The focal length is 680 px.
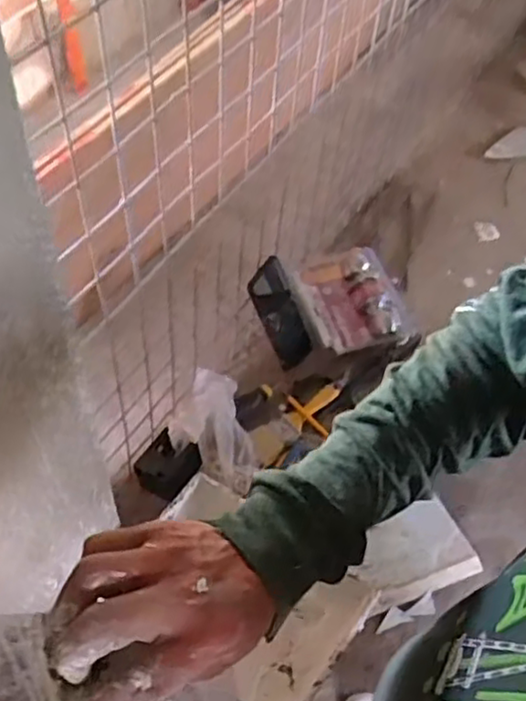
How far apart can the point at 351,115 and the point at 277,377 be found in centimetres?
53.2

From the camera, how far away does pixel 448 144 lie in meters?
1.51

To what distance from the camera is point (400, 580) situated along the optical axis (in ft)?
5.34

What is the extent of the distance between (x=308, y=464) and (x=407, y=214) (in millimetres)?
1009

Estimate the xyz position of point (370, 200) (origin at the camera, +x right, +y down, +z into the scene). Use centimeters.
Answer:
(20.8, -27.1, 146.8)

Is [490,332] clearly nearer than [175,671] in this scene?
No

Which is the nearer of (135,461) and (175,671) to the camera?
(175,671)

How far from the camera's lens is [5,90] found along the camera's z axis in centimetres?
42.6

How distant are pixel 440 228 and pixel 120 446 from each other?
0.74m

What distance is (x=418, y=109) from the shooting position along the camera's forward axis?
147.6 cm

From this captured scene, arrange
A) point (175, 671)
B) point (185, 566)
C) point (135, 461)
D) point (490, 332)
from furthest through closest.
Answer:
point (135, 461) → point (490, 332) → point (185, 566) → point (175, 671)

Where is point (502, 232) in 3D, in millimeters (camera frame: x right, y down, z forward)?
(441, -195, 1375)

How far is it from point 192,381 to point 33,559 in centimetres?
43.0

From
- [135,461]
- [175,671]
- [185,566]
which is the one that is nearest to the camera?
[175,671]

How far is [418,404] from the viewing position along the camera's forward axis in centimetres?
43.9

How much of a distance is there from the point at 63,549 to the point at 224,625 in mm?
481

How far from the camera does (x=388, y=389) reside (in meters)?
0.46

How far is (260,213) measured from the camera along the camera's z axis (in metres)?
1.36

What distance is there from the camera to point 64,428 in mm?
625

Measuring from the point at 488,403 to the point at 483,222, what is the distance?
995 millimetres

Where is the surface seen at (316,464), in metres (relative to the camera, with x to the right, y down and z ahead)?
(0.033, 0.076, 0.427)

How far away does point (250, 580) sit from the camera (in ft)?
1.14
